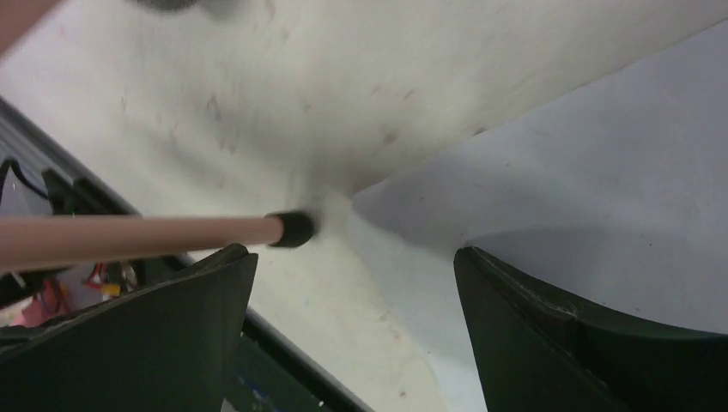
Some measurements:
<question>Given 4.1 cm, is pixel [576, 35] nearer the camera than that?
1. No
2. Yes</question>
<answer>1</answer>
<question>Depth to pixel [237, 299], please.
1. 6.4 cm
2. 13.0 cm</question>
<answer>2</answer>
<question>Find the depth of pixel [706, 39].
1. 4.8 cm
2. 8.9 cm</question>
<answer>2</answer>
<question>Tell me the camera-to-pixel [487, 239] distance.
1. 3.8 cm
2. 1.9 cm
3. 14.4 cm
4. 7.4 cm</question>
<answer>3</answer>
